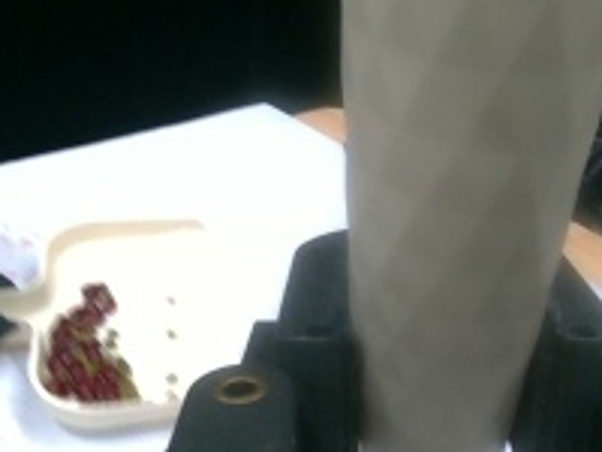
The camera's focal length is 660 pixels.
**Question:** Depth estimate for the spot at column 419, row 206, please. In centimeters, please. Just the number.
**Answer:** 6.2

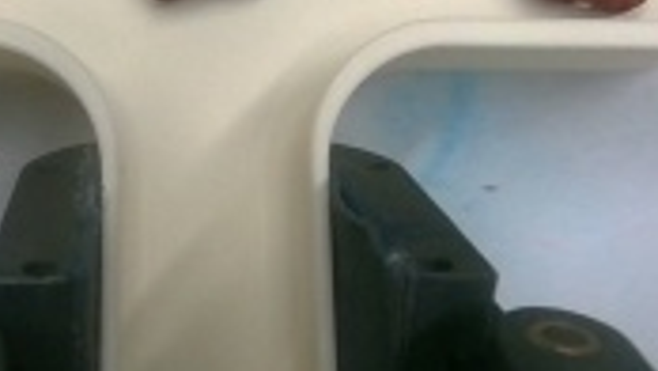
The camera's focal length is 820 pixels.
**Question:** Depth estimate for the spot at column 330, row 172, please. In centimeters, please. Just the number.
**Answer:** 9.2

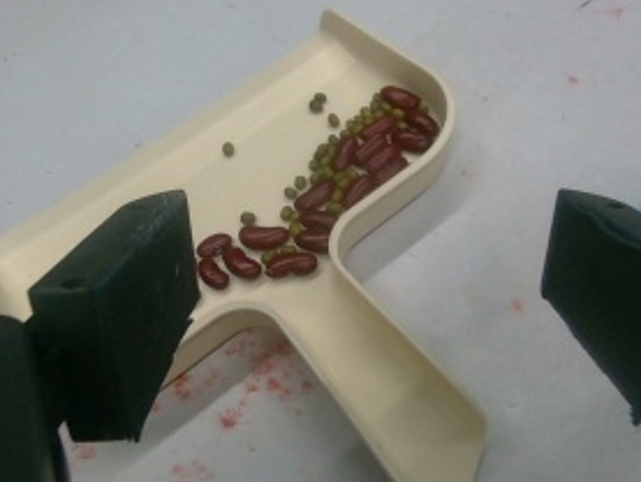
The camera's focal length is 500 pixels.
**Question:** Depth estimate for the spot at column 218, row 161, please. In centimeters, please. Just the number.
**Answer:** 20.8

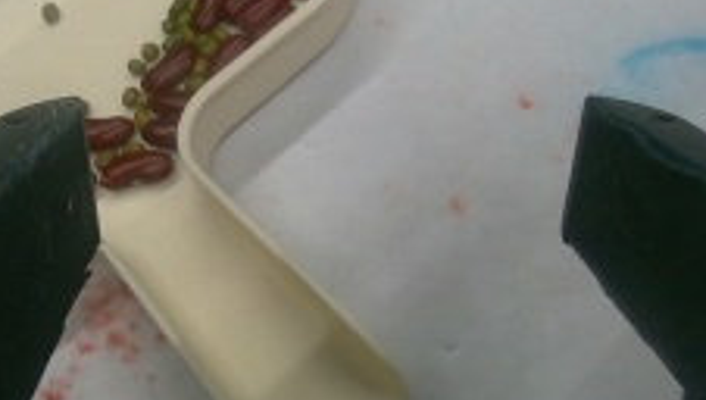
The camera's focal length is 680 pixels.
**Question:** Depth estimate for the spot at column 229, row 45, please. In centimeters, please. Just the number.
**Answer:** 16.6

